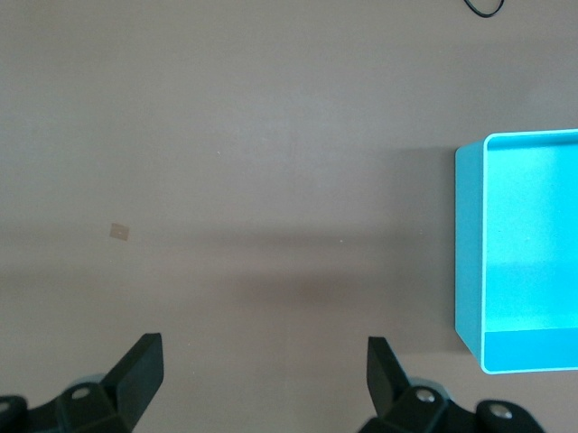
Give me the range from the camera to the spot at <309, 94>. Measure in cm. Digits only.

52.6

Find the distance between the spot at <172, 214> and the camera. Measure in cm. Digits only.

55.3

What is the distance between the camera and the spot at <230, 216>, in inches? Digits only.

21.7

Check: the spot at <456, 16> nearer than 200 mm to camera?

Nope

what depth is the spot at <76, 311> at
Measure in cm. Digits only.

57.6

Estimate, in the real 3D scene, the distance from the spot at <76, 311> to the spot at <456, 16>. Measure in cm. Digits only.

75.5

